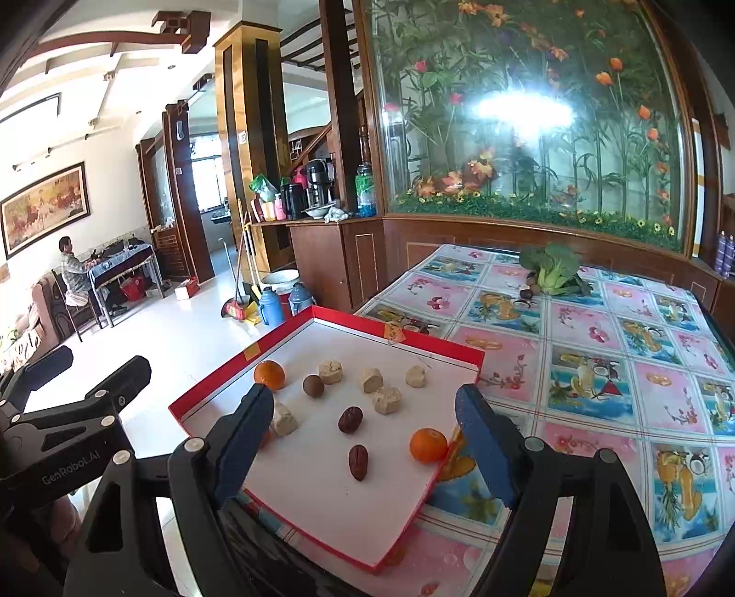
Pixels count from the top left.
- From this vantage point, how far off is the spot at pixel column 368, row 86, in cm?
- About 116.5 centimeters from the camera.
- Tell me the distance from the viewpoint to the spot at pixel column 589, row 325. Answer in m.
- Depth: 0.345 meters.
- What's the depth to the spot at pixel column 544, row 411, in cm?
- Roughly 23.3 centimeters.
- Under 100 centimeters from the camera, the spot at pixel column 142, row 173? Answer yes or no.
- no
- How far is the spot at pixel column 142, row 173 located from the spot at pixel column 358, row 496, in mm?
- About 5060 millimeters apart.
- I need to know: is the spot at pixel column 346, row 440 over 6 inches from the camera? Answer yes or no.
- yes
